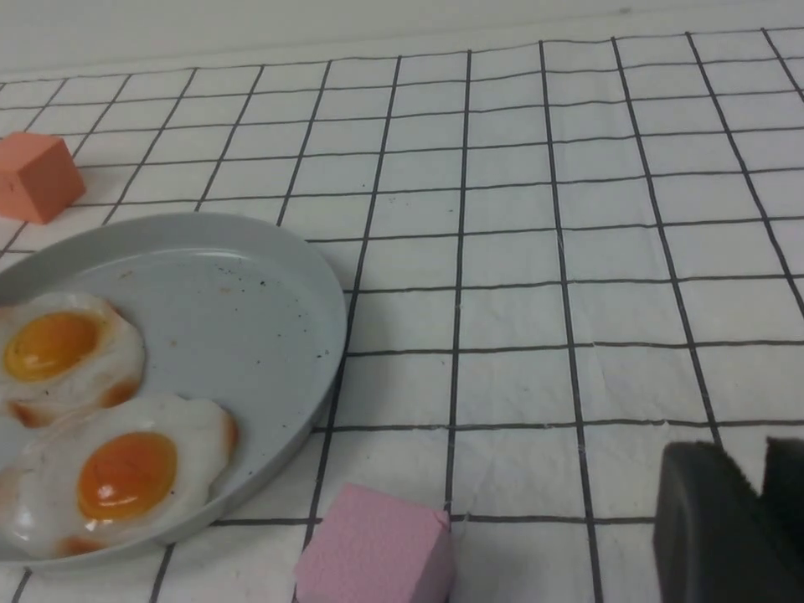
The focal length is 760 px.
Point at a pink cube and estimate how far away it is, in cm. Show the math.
Position in the image: (377, 554)
Edge pixels: (308, 543), (453, 543)
Size in pixels = 453 - 308 = 145 px
Physical size ≈ 4.3 cm
Distance from the camera = focal length · physical size / size in pixels = 760 · 4.3 / 145 = 22.5 cm
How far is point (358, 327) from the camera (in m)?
0.333
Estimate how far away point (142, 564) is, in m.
0.258
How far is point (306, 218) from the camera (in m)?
0.395
